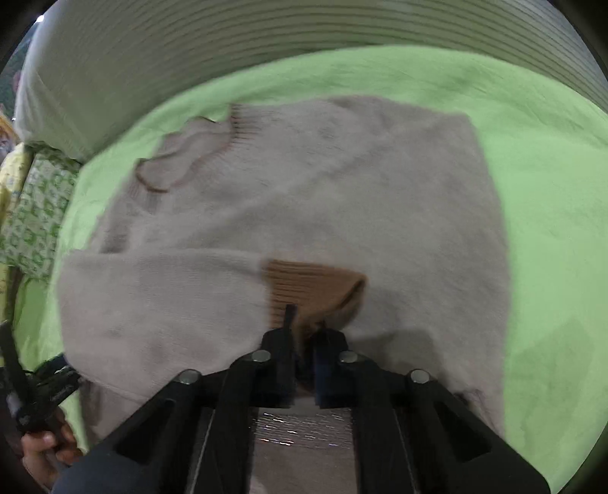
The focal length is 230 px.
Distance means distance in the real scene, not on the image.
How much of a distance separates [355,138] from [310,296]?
9.6cm

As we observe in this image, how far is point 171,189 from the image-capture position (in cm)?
16.8

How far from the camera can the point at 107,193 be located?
0.218 metres

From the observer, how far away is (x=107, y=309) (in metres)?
0.181

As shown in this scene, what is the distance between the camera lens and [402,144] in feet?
0.397

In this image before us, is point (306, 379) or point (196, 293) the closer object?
point (306, 379)

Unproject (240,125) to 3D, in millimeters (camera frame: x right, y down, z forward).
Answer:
(-48, -98, 156)

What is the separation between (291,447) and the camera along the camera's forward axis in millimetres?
101

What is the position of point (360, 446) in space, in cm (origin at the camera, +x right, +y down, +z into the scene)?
(1.5, 4.9, 4.3)

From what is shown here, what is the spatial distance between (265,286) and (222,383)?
0.063 metres

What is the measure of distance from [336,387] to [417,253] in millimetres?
72

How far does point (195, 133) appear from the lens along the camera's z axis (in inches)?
6.77

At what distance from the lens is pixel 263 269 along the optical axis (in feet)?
0.416

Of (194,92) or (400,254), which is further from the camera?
(194,92)

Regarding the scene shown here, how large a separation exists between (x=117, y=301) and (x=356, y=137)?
24.4cm

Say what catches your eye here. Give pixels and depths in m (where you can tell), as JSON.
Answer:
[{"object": "ribbed grey headboard", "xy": [265, 34]}, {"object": "sleeve", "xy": [159, 296], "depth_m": 0.147}, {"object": "grey sweater", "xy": [342, 182], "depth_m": 0.125}]

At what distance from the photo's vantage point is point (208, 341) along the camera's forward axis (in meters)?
0.126

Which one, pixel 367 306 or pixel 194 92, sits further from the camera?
pixel 194 92
